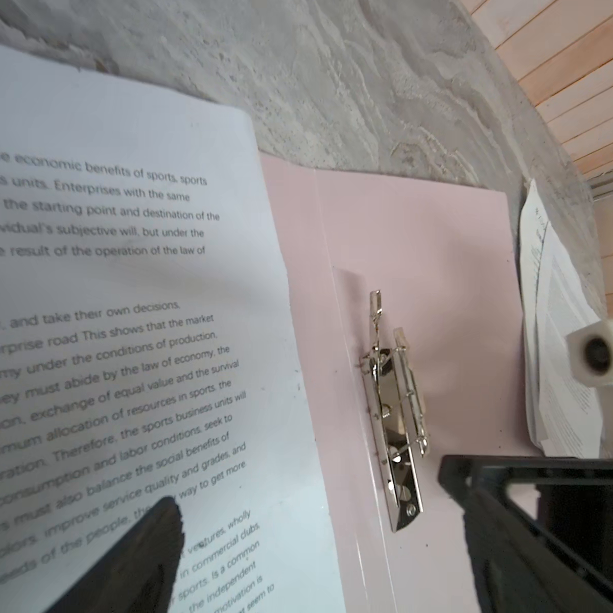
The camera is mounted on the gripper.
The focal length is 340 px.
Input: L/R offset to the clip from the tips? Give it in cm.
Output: Close to 4.5cm right.
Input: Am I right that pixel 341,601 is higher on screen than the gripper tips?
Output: No.
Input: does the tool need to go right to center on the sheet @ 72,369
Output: no
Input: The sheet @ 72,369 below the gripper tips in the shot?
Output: No.
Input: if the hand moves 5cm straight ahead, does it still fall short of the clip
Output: yes
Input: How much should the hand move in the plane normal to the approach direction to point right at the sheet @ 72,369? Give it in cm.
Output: Move the gripper 8.2cm left and 2.2cm up.
